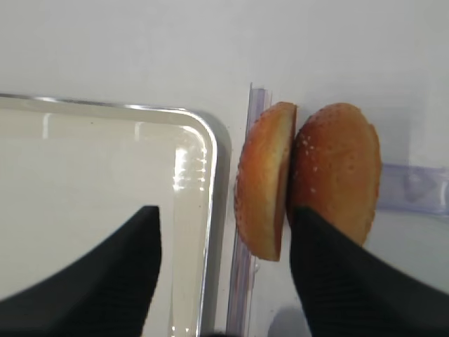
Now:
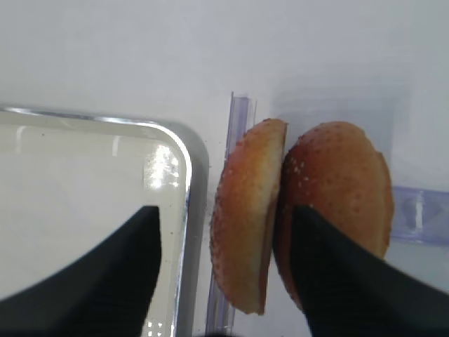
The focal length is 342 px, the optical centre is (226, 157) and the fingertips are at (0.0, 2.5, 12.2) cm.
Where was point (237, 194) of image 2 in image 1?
[255, 157]
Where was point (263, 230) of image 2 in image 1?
[277, 183]
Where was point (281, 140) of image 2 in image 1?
[291, 116]
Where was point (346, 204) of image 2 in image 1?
[343, 164]
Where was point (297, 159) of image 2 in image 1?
[305, 134]
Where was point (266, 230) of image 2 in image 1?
[279, 183]
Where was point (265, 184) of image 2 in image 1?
[278, 149]
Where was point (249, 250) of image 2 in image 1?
[265, 200]
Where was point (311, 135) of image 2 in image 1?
[317, 114]
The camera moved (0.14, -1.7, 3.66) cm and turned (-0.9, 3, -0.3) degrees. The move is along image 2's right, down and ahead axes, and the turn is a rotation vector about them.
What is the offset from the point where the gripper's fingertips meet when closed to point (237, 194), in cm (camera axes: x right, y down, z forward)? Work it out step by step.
Match in image 1: (255, 157)
Lens distortion: small
With the camera's turn undone = (255, 157) rotated by (0.9, -3, 0.3) degrees = (237, 152)
Shift in y = 152 − 194 = -42 px
Pixels from centre = 152 − 157 = -5 px
Depth = (focal length × move down − pixels from centre × move ahead) ÷ shift = (342 × (-1.7) − (-5) × 3.66) ÷ (-42) = (-581.4 − (-18.3)) ÷ (-42) = -563.1 ÷ (-42) = 13.4 cm
Right of the camera = (x − centre x) × depth ÷ focal length = (237 − 226) × 13.4 ÷ 342 = 0.4 cm
Down from the camera = (y − centre y) × depth ÷ focal length = (194 − 157) × 13.4 ÷ 342 = 1.4 cm
From the fingertips = (right, down, depth) − fingertips = (0.4, 1.4, 13.4) − (0.0, 2.5, 12.2) = (0.4, -1.1, 1.2) cm
Between the fingers? maybe
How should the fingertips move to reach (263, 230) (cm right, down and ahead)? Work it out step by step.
Match in image 1: (277, 183)
Lens distortion: small
With the camera's turn undone = (277, 183) rotated by (0.9, -3, 0.3) degrees = (259, 178)
Shift in y = 178 − 230 = -52 px
Pixels from centre = 178 − 157 = 21 px
Depth = (focal length × move down − pixels from centre × move ahead) ÷ shift = (342 × (-1.7) − 21 × 3.66) ÷ (-52) = (-581.4 − 76.86) ÷ (-52) = -658.26 ÷ (-52) = 12.7 cm
Right of the camera = (x − centre x) × depth ÷ focal length = (263 − 226) × 12.7 ÷ 342 = 1.4 cm
Down from the camera = (y − centre y) × depth ÷ focal length = (230 − 157) × 12.7 ÷ 342 = 2.7 cm
From the fingertips = (right, down, depth) − fingertips = (1.4, 2.7, 12.7) − (0.0, 2.5, 12.2) = (1.4, 0.2, 0.5) cm
Between the fingers? yes
